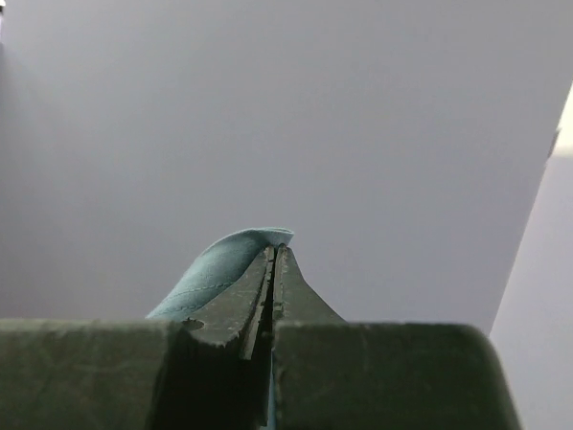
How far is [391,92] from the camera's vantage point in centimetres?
68.2

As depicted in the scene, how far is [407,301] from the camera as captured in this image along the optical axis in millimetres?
746

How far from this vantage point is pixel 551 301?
61.9cm

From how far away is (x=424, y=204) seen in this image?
0.705 m

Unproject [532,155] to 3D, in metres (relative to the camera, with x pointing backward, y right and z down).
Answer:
(-0.645, 0.428, -0.103)

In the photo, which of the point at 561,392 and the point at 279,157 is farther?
the point at 279,157

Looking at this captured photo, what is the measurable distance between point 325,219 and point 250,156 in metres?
0.199

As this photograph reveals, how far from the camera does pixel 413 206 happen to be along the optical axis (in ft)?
2.330

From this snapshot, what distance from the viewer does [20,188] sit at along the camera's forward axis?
0.921 m

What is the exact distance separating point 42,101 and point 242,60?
0.497 metres

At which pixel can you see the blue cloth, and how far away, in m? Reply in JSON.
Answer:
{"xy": [220, 265], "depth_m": 0.137}

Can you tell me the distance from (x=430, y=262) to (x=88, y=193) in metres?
0.768

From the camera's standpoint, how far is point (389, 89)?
68.2cm

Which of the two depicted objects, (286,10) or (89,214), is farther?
(89,214)

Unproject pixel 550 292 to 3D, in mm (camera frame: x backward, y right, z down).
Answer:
(-627, 445, 131)

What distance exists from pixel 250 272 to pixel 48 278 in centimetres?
102.8

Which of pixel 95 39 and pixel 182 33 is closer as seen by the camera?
pixel 182 33

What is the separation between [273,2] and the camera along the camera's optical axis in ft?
2.312
